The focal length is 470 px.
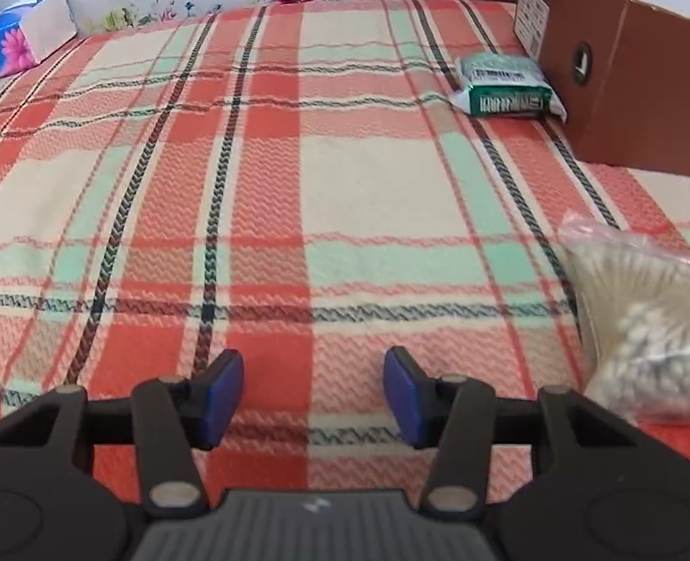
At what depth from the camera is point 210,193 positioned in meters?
0.231

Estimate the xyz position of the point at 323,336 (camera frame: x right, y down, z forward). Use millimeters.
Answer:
(-8, 21, 177)

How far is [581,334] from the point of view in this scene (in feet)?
0.570

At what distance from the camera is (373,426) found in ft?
0.504

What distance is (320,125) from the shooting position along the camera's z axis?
0.885 feet

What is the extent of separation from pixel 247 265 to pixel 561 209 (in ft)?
0.521

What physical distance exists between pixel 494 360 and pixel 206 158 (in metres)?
0.183

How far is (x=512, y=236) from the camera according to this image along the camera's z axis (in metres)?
0.212

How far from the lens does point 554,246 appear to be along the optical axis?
0.682 ft

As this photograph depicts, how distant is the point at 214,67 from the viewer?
0.324 m

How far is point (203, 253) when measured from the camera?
0.204 meters

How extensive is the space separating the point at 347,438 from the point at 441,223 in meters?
0.112

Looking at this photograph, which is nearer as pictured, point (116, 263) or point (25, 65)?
point (116, 263)

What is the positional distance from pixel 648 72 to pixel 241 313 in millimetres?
239

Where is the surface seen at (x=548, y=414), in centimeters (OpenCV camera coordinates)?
(4.1, 2.7, 8.5)

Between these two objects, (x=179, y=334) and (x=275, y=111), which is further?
(x=275, y=111)

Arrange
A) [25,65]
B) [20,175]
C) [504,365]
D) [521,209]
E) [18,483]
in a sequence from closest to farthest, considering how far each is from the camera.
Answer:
[18,483] → [504,365] → [521,209] → [20,175] → [25,65]

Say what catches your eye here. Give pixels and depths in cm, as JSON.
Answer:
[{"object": "bed", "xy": [262, 195], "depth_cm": 22.9}]
